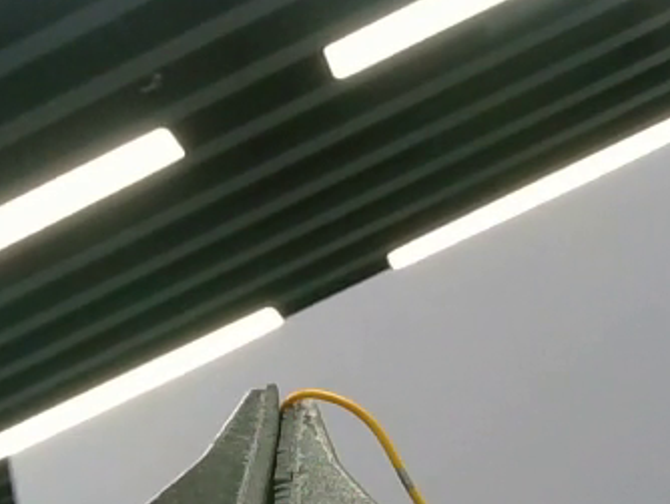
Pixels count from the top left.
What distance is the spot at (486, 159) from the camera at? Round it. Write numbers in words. Two hundred seventeen centimetres.
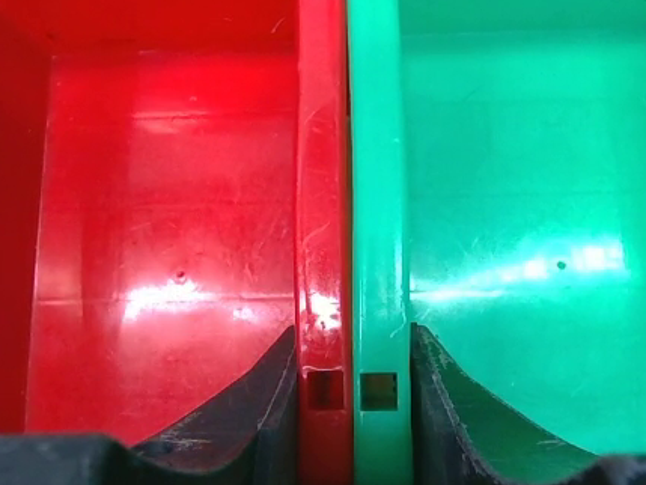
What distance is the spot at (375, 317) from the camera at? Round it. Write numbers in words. Eleven centimetres.
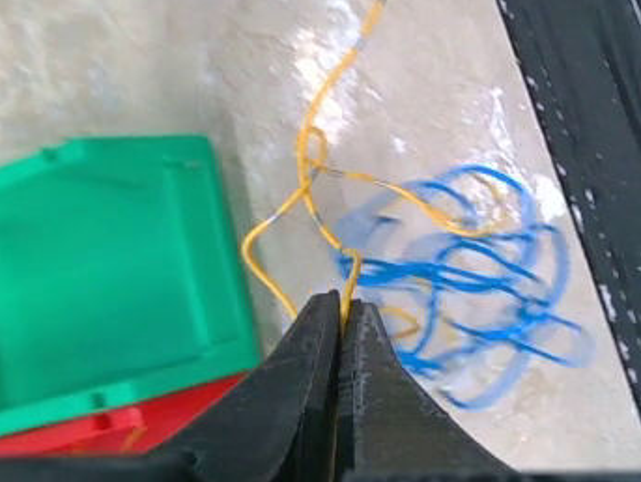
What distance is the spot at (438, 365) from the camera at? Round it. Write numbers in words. Thirty-seven centimetres.
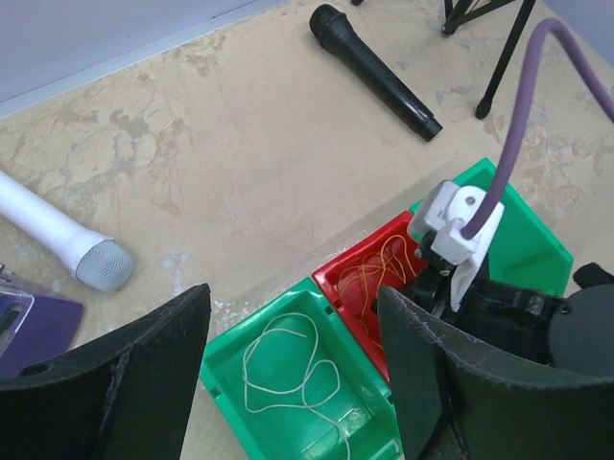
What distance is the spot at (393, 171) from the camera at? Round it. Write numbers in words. Forty-eight centimetres.
